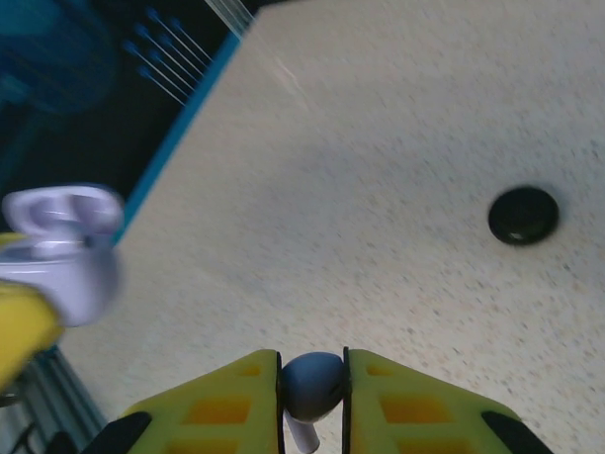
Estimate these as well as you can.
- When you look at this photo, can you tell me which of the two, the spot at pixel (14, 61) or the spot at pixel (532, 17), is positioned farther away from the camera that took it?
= spot at pixel (14, 61)
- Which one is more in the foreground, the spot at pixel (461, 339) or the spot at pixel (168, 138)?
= spot at pixel (461, 339)
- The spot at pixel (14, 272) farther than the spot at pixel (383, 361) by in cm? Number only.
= 5.0
